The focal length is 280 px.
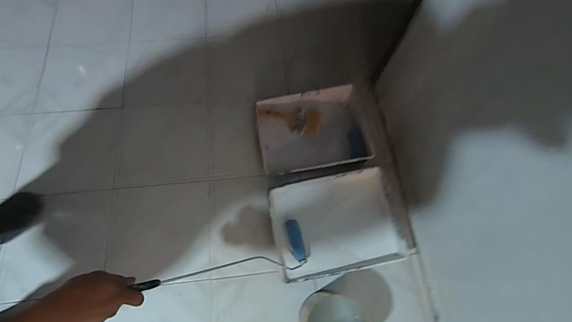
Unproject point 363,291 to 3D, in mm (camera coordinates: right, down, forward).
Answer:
(228, 384, 830)

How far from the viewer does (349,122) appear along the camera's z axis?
107.6cm

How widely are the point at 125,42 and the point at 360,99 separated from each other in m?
0.983

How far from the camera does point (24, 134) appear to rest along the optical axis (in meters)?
0.995

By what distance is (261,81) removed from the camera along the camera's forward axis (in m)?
1.094

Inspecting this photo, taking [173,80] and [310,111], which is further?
[173,80]

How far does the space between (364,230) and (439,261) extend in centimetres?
21.9

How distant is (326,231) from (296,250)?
0.378 ft

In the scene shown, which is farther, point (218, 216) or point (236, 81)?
point (236, 81)

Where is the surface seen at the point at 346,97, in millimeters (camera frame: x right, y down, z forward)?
(229, -240, 1068)

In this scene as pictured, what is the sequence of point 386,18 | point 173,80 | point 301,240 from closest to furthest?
point 301,240 → point 173,80 → point 386,18

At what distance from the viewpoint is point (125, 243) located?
84.7cm

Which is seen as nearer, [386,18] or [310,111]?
[310,111]

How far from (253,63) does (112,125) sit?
0.570 meters

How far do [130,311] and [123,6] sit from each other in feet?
3.919

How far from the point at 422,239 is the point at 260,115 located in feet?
2.211

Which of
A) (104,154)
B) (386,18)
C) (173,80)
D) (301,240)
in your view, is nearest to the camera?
(301,240)

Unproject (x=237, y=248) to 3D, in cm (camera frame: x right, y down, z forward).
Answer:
(-14.9, 26.5, 85.8)

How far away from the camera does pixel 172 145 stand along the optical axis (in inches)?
39.56

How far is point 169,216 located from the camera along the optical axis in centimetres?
89.2

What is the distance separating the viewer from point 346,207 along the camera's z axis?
89.9cm

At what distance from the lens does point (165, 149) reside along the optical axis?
0.994 metres

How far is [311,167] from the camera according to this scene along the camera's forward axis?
93.0 centimetres
